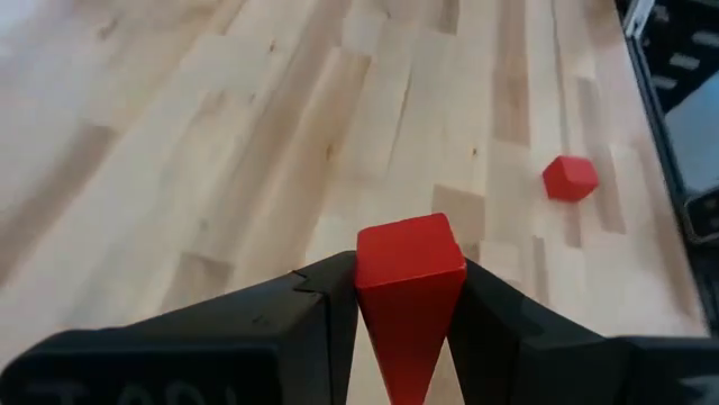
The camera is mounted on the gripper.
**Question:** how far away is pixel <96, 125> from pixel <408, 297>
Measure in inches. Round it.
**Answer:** Approx. 13 inches.

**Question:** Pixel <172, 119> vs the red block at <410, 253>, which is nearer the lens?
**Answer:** The red block at <410, 253>.

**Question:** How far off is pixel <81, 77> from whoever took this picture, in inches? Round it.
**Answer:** Approx. 13 inches.

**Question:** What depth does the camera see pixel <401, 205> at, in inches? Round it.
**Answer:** Approx. 12 inches.

